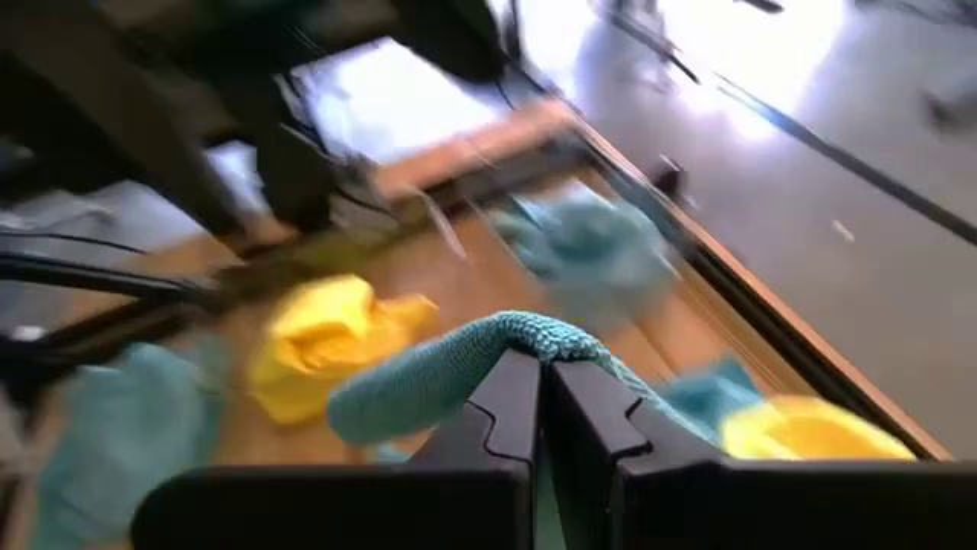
Input: With the gripper opened to 30 cm, will the teal microfiber towel @ (x=585, y=242) fit between the fingers?
Options: Yes | No
Output: Yes
Input: What's the 3D distance the teal microfiber towel @ (x=585, y=242) to the yellow microfiber towel @ (x=338, y=330)?
Options: 26.2 cm | 39.5 cm
Output: 26.2 cm
Input: What's the camera depth reading for the teal microfiber towel @ (x=585, y=242)?
Options: 78.7 cm | 180.8 cm | 51.9 cm | 119.2 cm
Output: 51.9 cm
